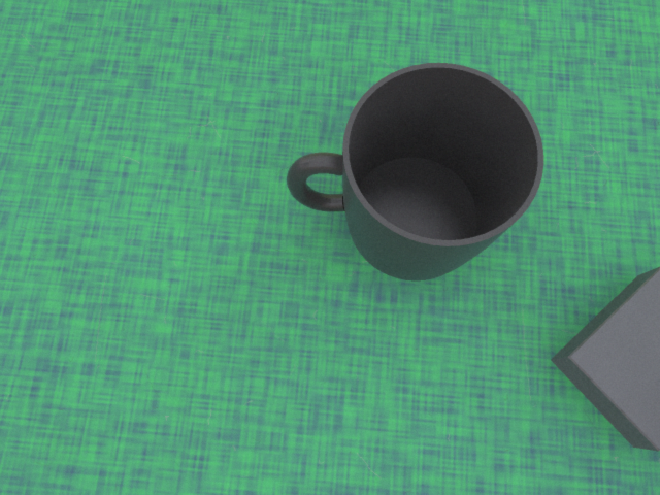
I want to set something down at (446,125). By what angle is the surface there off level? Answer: 87 deg
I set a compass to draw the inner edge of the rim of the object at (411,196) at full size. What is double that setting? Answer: 81 mm
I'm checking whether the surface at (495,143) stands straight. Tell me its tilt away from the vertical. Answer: 2 deg
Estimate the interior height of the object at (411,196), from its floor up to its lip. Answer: 85 mm
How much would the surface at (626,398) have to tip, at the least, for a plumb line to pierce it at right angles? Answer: 0 deg
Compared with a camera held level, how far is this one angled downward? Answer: 74 deg
